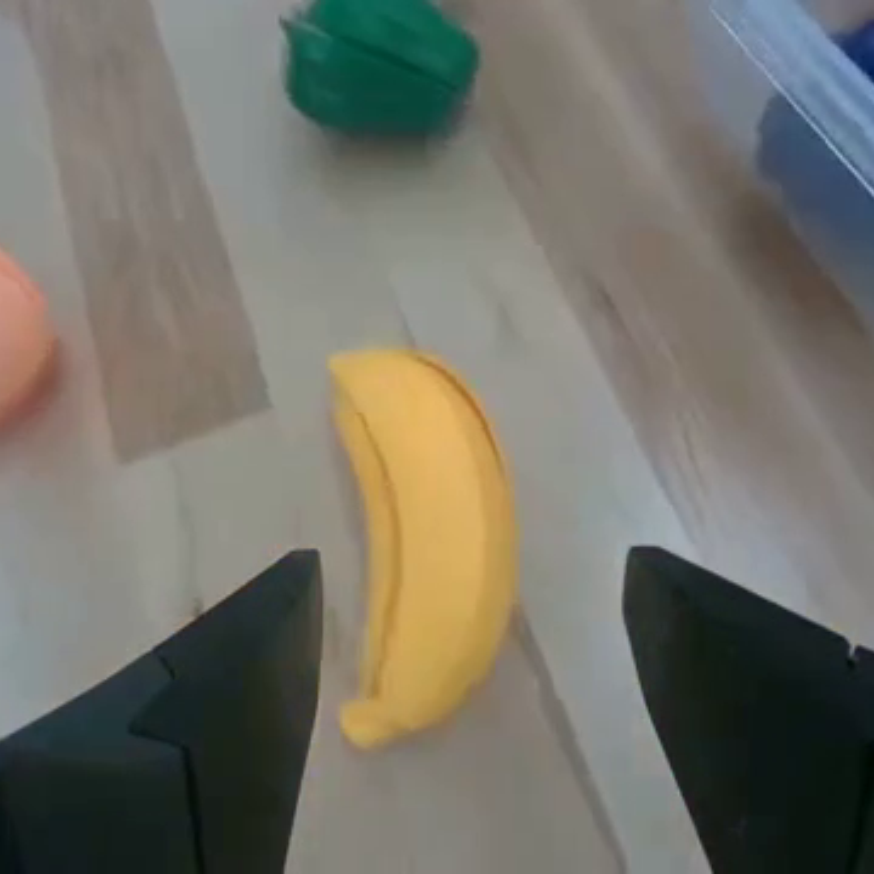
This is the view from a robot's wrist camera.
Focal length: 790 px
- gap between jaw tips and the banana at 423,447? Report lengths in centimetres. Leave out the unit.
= 7.1
